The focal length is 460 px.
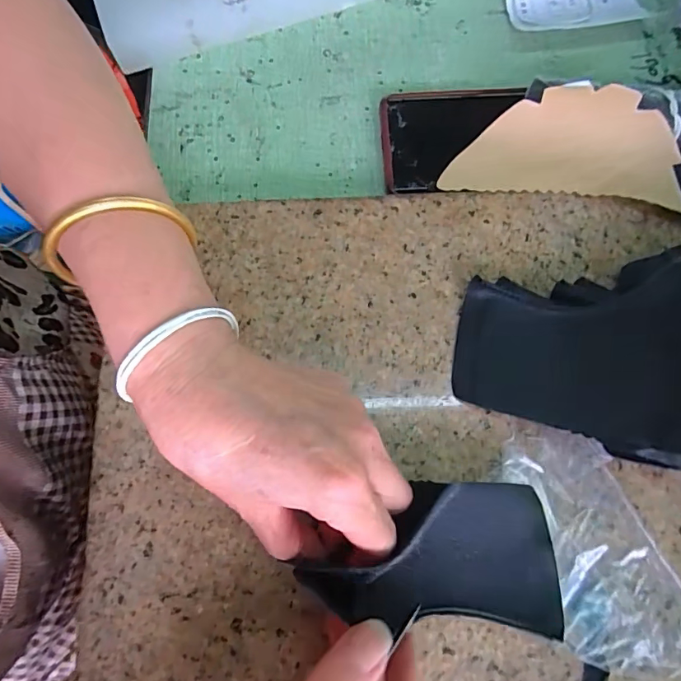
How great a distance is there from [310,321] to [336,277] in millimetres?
30

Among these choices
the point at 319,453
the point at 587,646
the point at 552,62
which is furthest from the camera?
the point at 552,62

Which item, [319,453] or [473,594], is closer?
[319,453]

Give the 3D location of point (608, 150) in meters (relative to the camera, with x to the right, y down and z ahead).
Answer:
(0.157, -0.111, 0.273)

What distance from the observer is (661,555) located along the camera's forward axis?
0.222 meters

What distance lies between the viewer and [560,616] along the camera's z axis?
0.202m

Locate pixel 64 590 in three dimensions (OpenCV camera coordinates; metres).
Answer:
(-0.181, 0.164, 0.299)

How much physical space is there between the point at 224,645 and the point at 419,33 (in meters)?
0.398

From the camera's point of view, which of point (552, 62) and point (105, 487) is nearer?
point (105, 487)

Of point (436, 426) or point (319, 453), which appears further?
point (436, 426)

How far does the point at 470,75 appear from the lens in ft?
1.049

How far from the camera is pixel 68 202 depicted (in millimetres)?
177

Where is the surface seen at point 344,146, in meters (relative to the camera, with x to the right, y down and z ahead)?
(0.003, -0.130, 0.311)

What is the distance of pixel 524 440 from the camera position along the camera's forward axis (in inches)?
9.32

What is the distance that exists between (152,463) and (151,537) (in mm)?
36

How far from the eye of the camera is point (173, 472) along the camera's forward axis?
0.235 m

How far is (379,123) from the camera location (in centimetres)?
31.5

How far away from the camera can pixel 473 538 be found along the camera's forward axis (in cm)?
21.6

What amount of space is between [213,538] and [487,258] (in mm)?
209

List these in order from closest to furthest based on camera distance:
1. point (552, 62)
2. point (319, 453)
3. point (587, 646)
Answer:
point (319, 453) → point (587, 646) → point (552, 62)

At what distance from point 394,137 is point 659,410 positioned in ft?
0.708

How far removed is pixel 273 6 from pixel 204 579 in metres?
0.361

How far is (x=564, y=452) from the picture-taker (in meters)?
0.236
